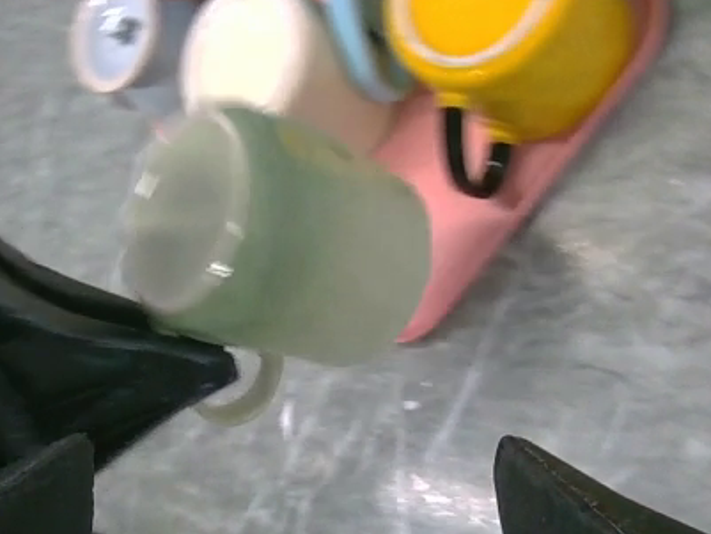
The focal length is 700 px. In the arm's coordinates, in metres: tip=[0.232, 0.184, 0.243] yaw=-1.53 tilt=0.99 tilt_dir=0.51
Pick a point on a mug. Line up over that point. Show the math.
Mug: pixel (275, 242)
Going straight down, the gripper lands at: (584, 393)
Error right in the image ≈ -0.051 m
Error up in the image ≈ 0.056 m
Image right, in the arm's axes = (cos(yaw), sin(yaw)) = (cos(-1.53), sin(-1.53)) = (0.041, -0.999)
Image up, in the arm's axes = (-sin(yaw), cos(yaw)) = (0.999, 0.041)
Move = error right * image right + error up * image up = -0.051 * (0.041, -0.999) + 0.056 * (0.999, 0.041) = (0.054, 0.053) m
Target = tip + move = (0.232, 0.184) + (0.054, 0.053) = (0.286, 0.237) m
Length of the move = sqrt(0.054^2 + 0.053^2) = 0.076 m
Lined up to begin with (within 0.02 m)? 0.076 >= 0.02, so no
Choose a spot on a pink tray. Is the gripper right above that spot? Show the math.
Pink tray: pixel (472, 227)
Going straight down, the gripper lands at: (584, 393)
Error right in the image ≈ -0.058 m
Error up in the image ≈ 0.086 m
Image right, in the arm's axes = (cos(yaw), sin(yaw)) = (cos(-1.53), sin(-1.53)) = (0.041, -0.999)
Image up, in the arm's axes = (-sin(yaw), cos(yaw)) = (0.999, 0.041)
Move = error right * image right + error up * image up = -0.058 * (0.041, -0.999) + 0.086 * (0.999, 0.041) = (0.084, 0.061) m
Target = tip + move = (0.232, 0.184) + (0.084, 0.061) = (0.316, 0.245) m
Length of the move = sqrt(0.084^2 + 0.061^2) = 0.104 m
Lined up (within 0.02 m)? 0.104 >= 0.02, so no
